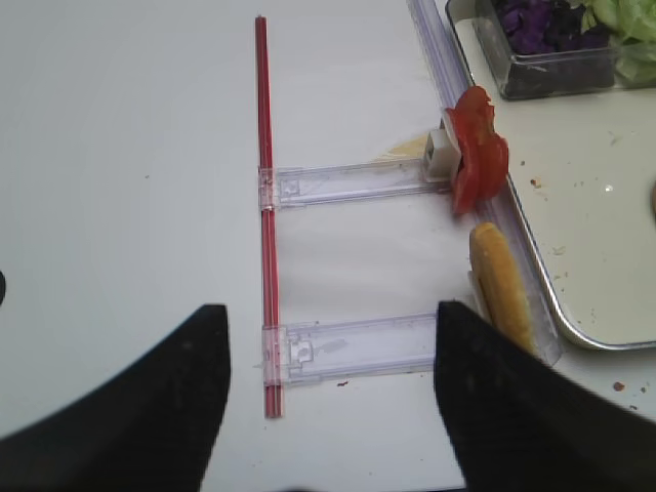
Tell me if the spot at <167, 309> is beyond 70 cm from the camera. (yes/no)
no
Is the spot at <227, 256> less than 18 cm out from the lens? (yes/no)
no
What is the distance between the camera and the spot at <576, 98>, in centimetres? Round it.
Around 41 cm.
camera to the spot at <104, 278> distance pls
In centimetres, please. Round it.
About 35 cm from the camera.
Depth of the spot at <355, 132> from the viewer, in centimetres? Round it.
Its depth is about 41 cm.
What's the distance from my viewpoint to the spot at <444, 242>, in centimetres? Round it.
Looks like 35 cm.
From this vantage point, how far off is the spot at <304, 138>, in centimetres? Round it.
Around 41 cm.
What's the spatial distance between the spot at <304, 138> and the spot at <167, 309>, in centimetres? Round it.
About 17 cm, straight-line.
